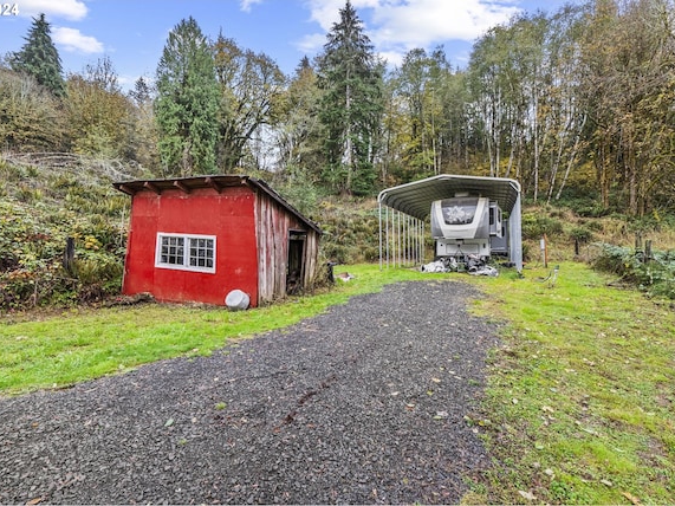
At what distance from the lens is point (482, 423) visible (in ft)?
8.12

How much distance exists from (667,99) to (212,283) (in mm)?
13941

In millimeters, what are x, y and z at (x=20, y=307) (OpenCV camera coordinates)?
(-6124, 1063, 6385)

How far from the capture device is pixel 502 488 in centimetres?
185

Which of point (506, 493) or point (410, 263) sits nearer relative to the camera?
point (506, 493)

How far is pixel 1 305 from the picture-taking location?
622 cm

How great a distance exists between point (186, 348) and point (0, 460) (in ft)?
7.23

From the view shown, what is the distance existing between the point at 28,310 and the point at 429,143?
2535cm

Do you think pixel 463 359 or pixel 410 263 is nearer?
pixel 463 359

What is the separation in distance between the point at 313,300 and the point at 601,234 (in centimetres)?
1492

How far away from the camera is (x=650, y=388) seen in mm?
3096

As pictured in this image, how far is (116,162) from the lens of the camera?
1621 cm

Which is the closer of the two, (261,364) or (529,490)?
(529,490)

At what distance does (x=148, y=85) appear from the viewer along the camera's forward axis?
21769 millimetres

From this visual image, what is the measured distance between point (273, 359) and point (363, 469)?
2034 mm

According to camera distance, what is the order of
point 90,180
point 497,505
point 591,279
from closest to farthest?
1. point 497,505
2. point 591,279
3. point 90,180

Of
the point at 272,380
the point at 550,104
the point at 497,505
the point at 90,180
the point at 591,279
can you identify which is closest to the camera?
the point at 497,505

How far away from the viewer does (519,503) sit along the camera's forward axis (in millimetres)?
1750

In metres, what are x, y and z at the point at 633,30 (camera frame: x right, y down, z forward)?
(11.97, -9.02, 12.82)

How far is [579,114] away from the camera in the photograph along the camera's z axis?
18687 mm

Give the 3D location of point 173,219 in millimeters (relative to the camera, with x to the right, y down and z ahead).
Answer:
(-3887, -800, 7744)

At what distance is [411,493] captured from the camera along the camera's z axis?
1.81 m

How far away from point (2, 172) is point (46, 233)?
19.0 feet
